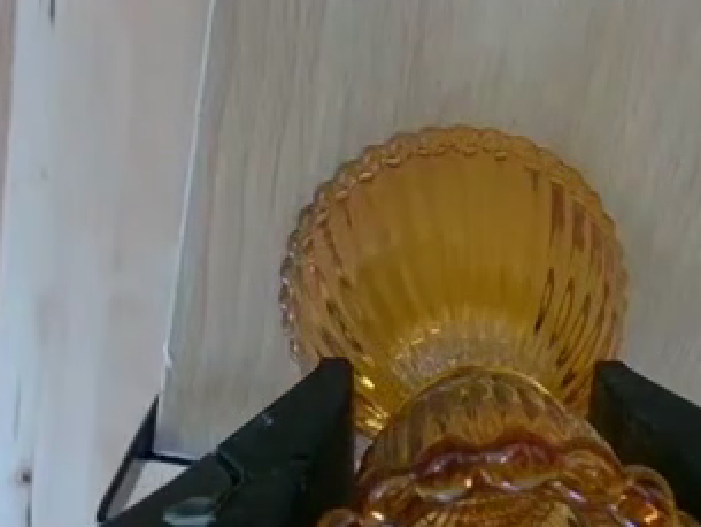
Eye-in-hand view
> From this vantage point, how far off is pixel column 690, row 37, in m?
approximately 0.136 metres
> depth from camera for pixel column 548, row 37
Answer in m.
approximately 0.136 metres
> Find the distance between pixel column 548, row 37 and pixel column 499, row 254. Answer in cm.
approximately 4.8 centimetres
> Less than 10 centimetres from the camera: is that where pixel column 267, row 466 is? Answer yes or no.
yes
